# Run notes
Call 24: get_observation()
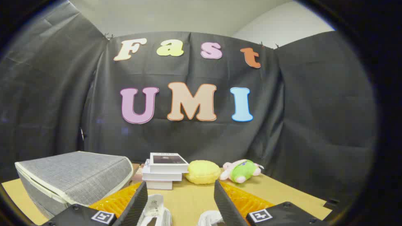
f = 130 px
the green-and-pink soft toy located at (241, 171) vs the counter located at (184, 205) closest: counter
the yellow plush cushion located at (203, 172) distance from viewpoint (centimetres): 53.3
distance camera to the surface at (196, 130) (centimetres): 100.3
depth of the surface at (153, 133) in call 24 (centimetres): 94.8
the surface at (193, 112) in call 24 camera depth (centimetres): 101.5
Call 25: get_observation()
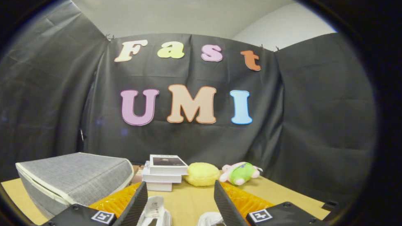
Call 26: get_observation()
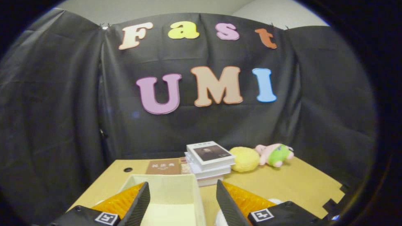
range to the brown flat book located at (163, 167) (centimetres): 60.8
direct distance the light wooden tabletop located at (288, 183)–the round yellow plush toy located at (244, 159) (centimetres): 26.7
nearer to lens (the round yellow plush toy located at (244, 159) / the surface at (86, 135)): round yellow plush toy located at (244, 159)
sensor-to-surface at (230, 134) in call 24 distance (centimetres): 102.6
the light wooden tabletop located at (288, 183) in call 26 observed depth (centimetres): 43.0
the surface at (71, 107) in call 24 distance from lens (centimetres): 70.7
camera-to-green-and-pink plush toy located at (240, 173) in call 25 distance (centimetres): 55.9
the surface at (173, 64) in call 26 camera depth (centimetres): 92.4
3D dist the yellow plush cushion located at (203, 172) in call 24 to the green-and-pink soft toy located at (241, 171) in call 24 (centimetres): 18.0
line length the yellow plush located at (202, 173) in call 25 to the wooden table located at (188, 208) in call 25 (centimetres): 21.3
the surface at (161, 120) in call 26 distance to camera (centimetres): 95.3
